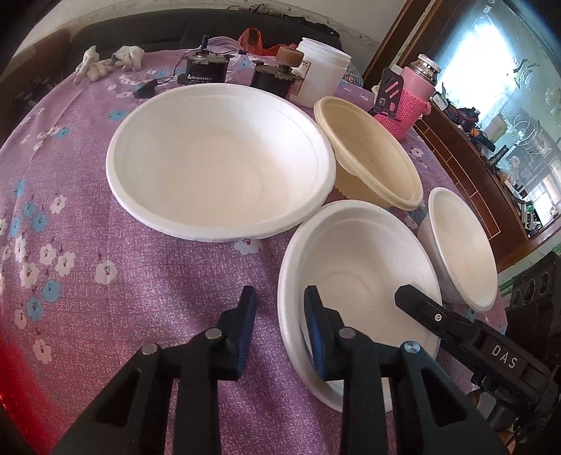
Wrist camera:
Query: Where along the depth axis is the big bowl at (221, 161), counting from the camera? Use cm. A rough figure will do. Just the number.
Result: 16
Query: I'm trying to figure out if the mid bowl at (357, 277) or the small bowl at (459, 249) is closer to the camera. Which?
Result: mid bowl
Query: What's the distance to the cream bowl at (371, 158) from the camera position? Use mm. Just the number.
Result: 247
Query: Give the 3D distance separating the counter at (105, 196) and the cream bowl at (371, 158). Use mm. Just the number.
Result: 290
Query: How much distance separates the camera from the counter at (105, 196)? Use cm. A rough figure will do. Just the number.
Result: 13
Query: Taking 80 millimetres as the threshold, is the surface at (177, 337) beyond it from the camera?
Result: Yep.
